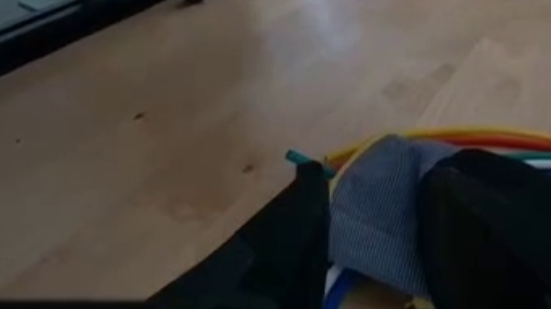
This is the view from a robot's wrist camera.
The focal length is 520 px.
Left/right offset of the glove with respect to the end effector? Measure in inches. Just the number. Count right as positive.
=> 0.3
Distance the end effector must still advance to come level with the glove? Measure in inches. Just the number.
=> 3.0
